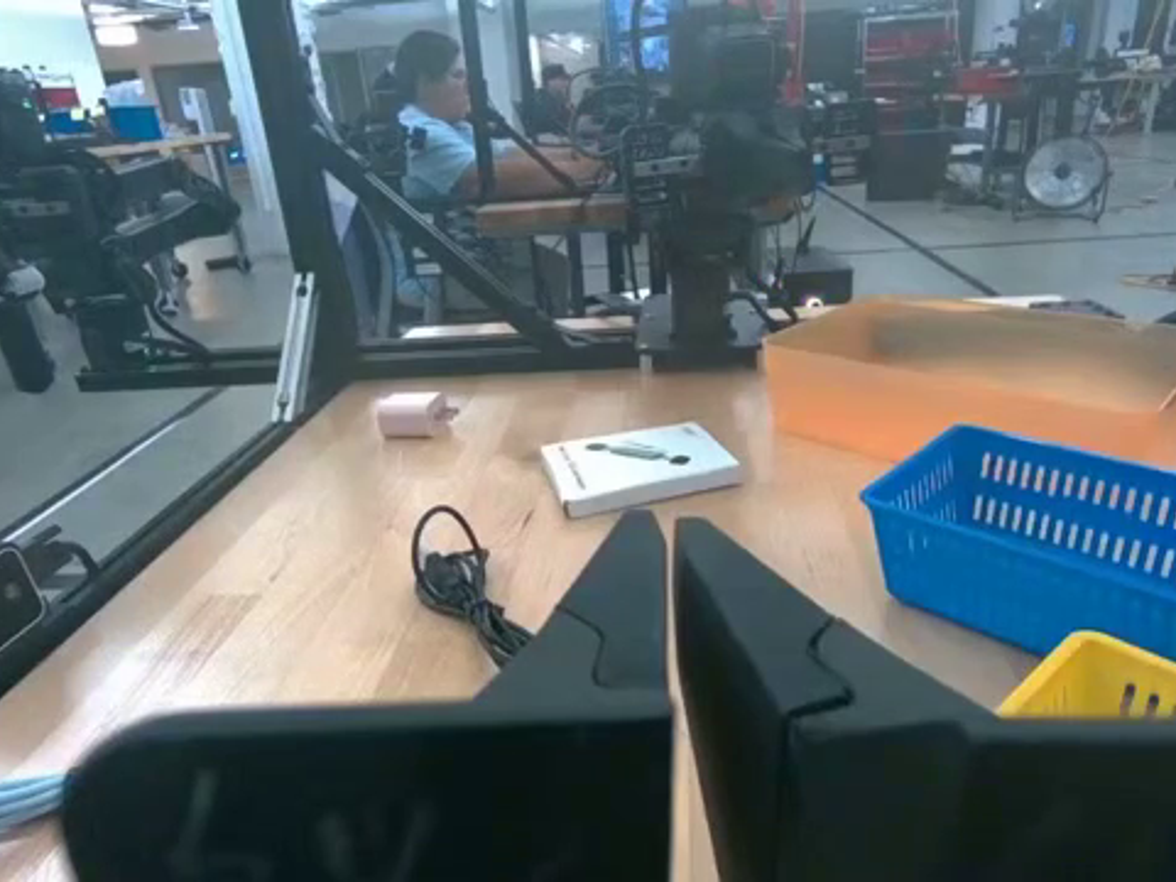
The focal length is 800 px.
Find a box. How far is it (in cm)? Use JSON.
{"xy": [863, 368], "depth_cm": 52.5}
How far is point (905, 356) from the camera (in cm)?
68.5
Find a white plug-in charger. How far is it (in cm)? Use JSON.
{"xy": [417, 415], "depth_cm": 62.4}
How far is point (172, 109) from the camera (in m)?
3.966
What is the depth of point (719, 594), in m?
0.084
